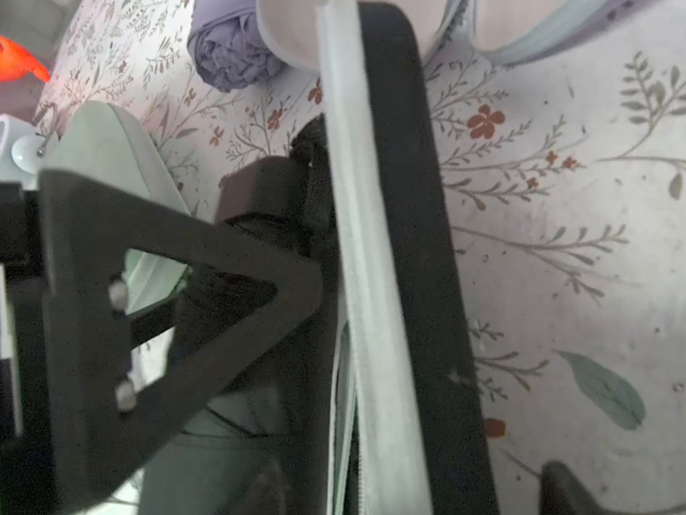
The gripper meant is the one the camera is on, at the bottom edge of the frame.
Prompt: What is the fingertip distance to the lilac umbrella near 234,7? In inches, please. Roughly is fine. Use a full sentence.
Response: The gap from the gripper tips to the lilac umbrella near 234,7 is around 9 inches.

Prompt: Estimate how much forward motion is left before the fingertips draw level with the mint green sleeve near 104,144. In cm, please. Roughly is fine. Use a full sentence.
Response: Along where the gripper points, the separation between its tips and the mint green sleeve near 104,144 is 21 centimetres.

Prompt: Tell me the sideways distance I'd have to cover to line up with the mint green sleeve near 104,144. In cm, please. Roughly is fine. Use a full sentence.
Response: In the left-right direction, the mint green sleeve near 104,144 is displaced from the claw by 20 centimetres left.

